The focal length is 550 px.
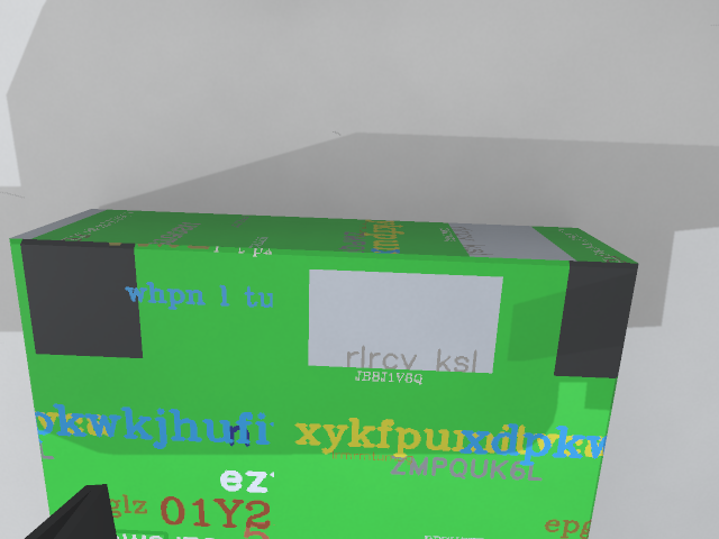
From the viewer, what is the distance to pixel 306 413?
0.346 feet

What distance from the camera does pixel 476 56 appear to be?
11.6 centimetres

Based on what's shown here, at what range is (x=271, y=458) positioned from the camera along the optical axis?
108 mm

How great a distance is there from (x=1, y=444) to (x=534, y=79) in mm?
159

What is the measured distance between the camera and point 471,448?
107 millimetres

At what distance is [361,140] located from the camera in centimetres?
12.2

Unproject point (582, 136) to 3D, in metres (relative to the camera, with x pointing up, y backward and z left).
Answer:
(0.029, -0.120, -0.048)

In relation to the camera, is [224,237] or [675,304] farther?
[675,304]

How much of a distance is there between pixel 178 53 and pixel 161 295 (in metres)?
0.05

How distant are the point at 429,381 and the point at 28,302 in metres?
0.07

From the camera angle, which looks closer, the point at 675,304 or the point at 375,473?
the point at 375,473

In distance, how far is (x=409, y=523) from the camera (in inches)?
4.41

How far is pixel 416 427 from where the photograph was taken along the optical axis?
10.6 centimetres

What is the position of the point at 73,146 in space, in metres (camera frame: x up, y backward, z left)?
(0.027, -0.123, 0.064)

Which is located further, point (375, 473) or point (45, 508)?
point (45, 508)

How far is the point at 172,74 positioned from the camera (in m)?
0.12

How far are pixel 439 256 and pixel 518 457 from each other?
43mm

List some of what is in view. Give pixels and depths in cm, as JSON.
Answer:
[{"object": "box", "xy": [322, 373], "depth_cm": 10.3}]
